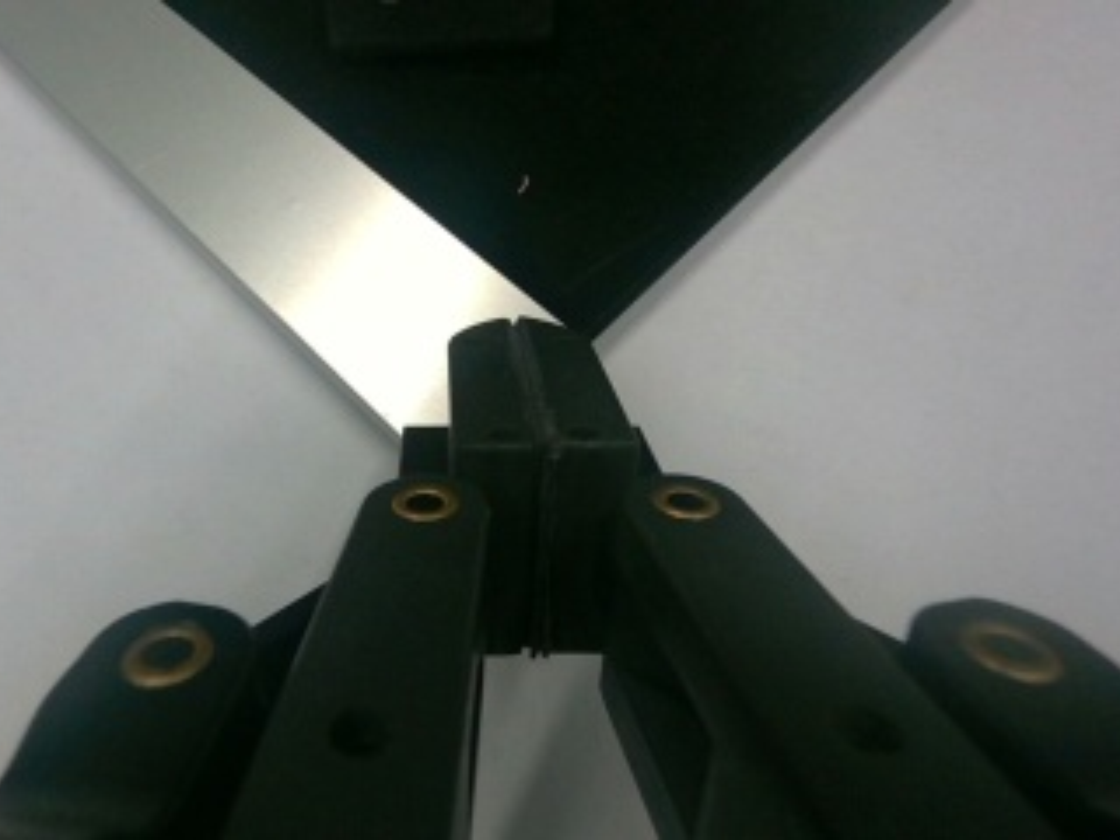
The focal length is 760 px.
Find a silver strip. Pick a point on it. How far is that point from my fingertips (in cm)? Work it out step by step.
Where the fingertips would meet: pixel (495, 387), depth ≈ 10.8 cm
Silver strip: pixel (316, 225), depth ≈ 12.0 cm
Forward = object depth − fingertip depth = 12.0 − 10.8 = 1.2 cm
Right of the fingertips ≈ -2.8 cm
Down from the fingertips ≈ -2.6 cm
Total distance = √(forward² + right² + down²) = √(1.2² + (-2.8)² + (-2.6)²) = 4.0 cm
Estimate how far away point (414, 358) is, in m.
0.106
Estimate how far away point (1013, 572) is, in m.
0.098
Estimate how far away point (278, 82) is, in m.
0.135
